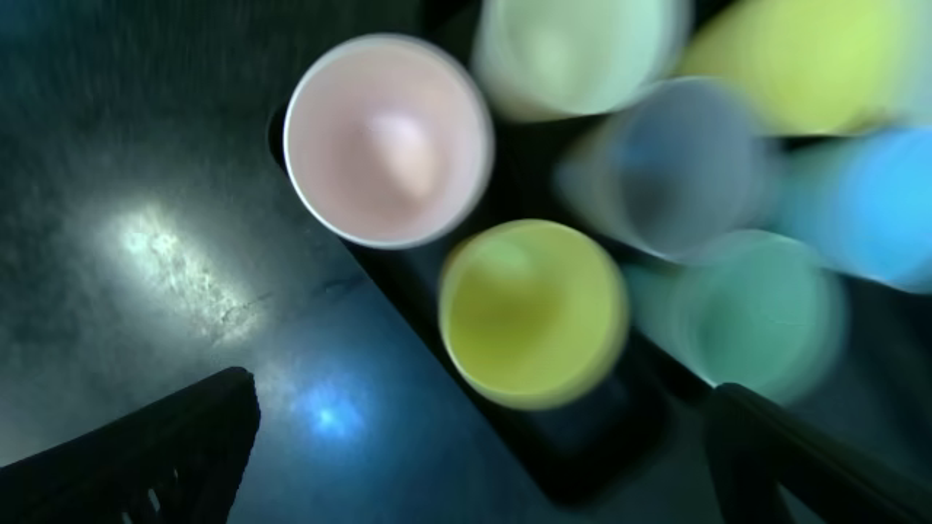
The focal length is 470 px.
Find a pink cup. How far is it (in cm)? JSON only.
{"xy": [386, 121], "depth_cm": 20.4}
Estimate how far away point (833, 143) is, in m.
0.249
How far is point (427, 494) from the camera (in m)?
0.286
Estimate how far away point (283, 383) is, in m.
0.265
